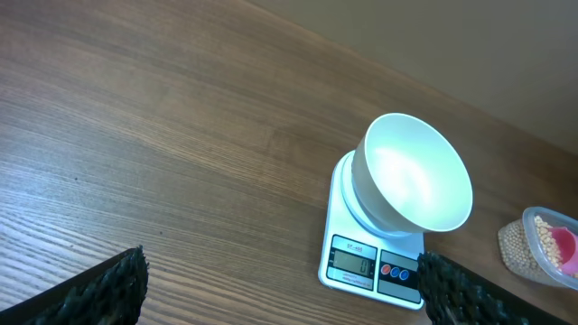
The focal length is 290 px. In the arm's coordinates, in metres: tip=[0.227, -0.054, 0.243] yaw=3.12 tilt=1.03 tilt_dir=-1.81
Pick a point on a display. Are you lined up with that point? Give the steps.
Display: pixel (348, 262)
Going straight down, the gripper lands at: (205, 313)
Error right in the image ≈ 0.165 m
Error up in the image ≈ 0.062 m
Image right, in the arm's axes = (cos(yaw), sin(yaw)) = (cos(3.12), sin(3.12)) = (-1.000, 0.022)
Image up, in the arm's axes = (-sin(yaw), cos(yaw)) = (-0.022, -1.000)
Move = error right * image right + error up * image up = 0.165 * (-1.000, 0.022) + 0.062 * (-0.022, -1.000) = (-0.166, -0.058) m
Target = tip + move = (0.227, -0.054) + (-0.166, -0.058) = (0.061, -0.112) m
Length of the move = sqrt((-0.166)^2 + (-0.058)^2) = 0.176 m
Lined up (within 0.02 m)? 0.176 >= 0.02, so no
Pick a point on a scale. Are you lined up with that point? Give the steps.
Scale: pixel (368, 266)
Going straight down, the gripper lands at: (205, 313)
Error right in the image ≈ 0.194 m
Error up in the image ≈ 0.058 m
Image right, in the arm's axes = (cos(yaw), sin(yaw)) = (cos(3.12), sin(3.12)) = (-1.000, 0.022)
Image up, in the arm's axes = (-sin(yaw), cos(yaw)) = (-0.022, -1.000)
Move = error right * image right + error up * image up = 0.194 * (-1.000, 0.022) + 0.058 * (-0.022, -1.000) = (-0.195, -0.054) m
Target = tip + move = (0.227, -0.054) + (-0.195, -0.054) = (0.032, -0.108) m
Length of the move = sqrt((-0.195)^2 + (-0.054)^2) = 0.202 m
Lined up (within 0.02 m)? 0.202 >= 0.02, so no
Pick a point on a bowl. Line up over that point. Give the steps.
Bowl: pixel (412, 184)
Going straight down, the gripper lands at: (205, 313)
Error right in the image ≈ 0.270 m
Error up in the image ≈ 0.178 m
Image right, in the arm's axes = (cos(yaw), sin(yaw)) = (cos(3.12), sin(3.12)) = (-1.000, 0.022)
Image up, in the arm's axes = (-sin(yaw), cos(yaw)) = (-0.022, -1.000)
Move = error right * image right + error up * image up = 0.270 * (-1.000, 0.022) + 0.178 * (-0.022, -1.000) = (-0.274, -0.172) m
Target = tip + move = (0.227, -0.054) + (-0.274, -0.172) = (-0.047, -0.226) m
Length of the move = sqrt((-0.274)^2 + (-0.172)^2) = 0.324 m
Lined up before the move (within 0.02 m)? 0.324 >= 0.02, so no
